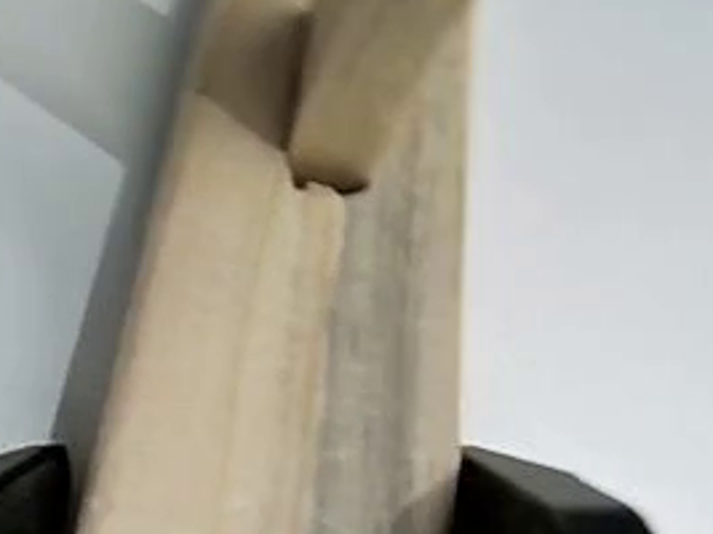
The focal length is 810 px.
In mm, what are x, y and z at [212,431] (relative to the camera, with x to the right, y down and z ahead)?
(-16, 18, 88)

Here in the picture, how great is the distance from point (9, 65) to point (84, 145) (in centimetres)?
1.9

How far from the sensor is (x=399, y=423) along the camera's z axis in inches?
3.83

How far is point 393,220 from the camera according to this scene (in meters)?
0.114

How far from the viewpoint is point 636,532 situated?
0.234 ft

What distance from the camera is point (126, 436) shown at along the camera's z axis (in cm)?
8.5

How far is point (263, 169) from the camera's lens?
111 millimetres

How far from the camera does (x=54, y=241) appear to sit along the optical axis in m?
0.121

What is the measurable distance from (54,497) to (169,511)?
0.015 m

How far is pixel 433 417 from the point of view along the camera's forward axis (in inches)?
3.92

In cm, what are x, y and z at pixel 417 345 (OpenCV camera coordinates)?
(0.8, 1.0, 10.5)

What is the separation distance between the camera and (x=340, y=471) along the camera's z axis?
0.091m

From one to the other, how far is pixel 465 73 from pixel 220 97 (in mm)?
40

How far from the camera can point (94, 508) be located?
3.19 inches

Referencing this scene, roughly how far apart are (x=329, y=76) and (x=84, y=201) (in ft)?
0.153

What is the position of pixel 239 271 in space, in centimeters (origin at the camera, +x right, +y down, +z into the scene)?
(-1.5, 0.1, 10.1)
